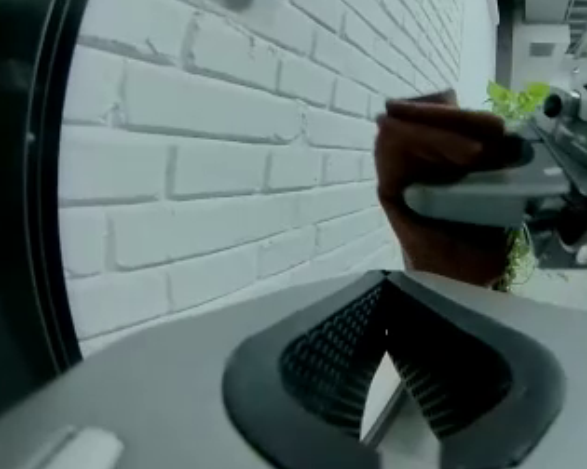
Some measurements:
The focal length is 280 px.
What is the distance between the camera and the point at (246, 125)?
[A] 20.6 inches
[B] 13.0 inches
B
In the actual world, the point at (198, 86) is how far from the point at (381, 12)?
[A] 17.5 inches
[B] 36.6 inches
A
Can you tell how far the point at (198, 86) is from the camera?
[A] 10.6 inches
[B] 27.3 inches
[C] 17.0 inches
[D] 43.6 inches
A
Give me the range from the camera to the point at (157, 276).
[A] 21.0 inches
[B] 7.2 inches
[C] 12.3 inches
C
